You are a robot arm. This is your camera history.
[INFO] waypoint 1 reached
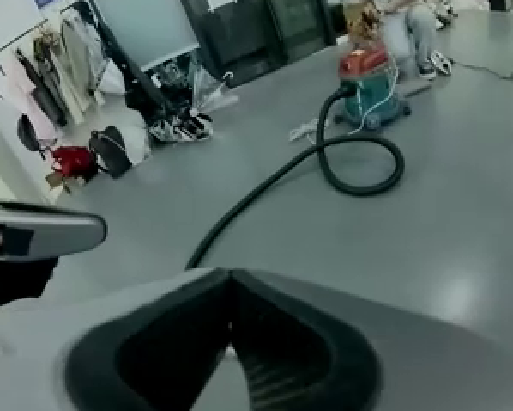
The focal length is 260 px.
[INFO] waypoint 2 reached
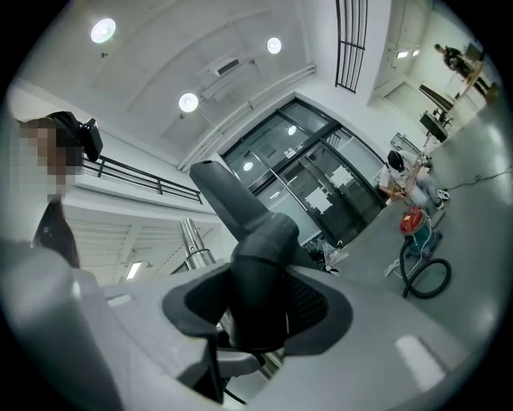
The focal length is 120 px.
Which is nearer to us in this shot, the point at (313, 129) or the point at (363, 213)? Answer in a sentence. Comparing the point at (313, 129) and the point at (363, 213), the smaller distance from the camera belongs to the point at (363, 213).
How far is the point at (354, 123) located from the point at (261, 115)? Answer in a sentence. The vector from the point at (354, 123) to the point at (261, 115) has a length of 2.91 meters.
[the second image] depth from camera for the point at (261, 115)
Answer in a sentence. The camera sees the point at (261, 115) at a depth of 3.61 meters.
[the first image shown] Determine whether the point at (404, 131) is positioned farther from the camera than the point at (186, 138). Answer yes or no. No
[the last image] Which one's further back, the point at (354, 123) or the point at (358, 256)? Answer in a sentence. Between the point at (354, 123) and the point at (358, 256), the greater distance from the camera belongs to the point at (354, 123).
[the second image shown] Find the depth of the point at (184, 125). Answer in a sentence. Looking through the camera, the point at (184, 125) is about 3.14 meters away.
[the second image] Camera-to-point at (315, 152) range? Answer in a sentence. The point at (315, 152) lies at roughly 3.04 meters from the camera.
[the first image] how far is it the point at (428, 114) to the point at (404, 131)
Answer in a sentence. The 3D distance between the point at (428, 114) and the point at (404, 131) comes to 0.24 meters.
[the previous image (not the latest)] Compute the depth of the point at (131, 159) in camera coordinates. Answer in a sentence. Measured from the camera, the point at (131, 159) is 2.15 meters away.
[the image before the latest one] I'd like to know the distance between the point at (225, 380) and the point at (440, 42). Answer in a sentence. The estimated distance from the point at (440, 42) to the point at (225, 380) is 3.19 meters.
